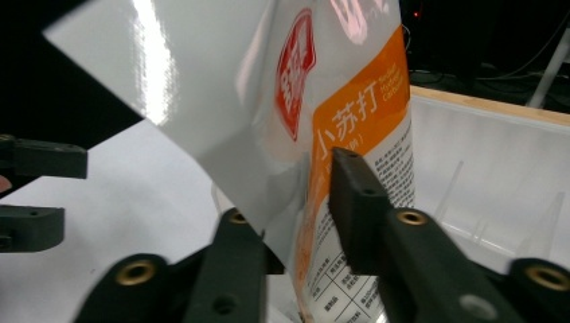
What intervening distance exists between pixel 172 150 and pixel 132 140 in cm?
7.1

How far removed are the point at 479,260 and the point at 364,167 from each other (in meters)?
0.16

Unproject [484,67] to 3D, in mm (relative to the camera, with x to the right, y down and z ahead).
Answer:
(1100, -512, 1594)

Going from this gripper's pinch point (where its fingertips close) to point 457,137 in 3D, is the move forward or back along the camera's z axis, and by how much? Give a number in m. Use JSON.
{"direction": "forward", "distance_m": 0.064}

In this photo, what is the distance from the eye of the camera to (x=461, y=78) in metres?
1.42

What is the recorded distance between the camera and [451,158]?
183mm

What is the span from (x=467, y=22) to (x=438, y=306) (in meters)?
1.65

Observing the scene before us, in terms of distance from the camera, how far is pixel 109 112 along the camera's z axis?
0.80m

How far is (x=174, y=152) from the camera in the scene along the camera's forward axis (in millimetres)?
335

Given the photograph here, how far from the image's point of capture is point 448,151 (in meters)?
0.18

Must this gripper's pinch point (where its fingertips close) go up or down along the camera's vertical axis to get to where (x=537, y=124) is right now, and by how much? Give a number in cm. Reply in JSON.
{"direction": "up", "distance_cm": 2.6}

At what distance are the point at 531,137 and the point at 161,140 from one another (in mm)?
348

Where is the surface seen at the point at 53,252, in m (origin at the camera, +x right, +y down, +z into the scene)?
(-0.197, 0.078, 0.247)

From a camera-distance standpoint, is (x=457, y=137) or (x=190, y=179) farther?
(x=190, y=179)

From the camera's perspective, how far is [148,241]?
0.24 m

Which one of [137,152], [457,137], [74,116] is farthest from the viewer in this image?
[74,116]

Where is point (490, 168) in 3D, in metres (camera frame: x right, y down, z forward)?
(0.121, 0.005, 0.171)

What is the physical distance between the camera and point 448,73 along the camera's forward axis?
1.53 m

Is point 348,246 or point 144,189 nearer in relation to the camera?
point 348,246

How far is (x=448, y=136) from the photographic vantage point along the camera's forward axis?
0.589 ft

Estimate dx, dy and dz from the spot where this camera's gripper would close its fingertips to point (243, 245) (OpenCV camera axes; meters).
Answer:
(-0.018, 0.012, -0.047)

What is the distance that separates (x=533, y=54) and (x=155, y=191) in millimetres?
1816

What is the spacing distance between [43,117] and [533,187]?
88.0cm

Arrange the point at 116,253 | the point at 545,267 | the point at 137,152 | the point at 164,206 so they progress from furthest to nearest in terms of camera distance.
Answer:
the point at 137,152 > the point at 164,206 > the point at 116,253 > the point at 545,267

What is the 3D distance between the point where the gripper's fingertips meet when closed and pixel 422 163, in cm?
11.9

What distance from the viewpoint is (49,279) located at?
0.23 metres

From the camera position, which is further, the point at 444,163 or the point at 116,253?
the point at 116,253
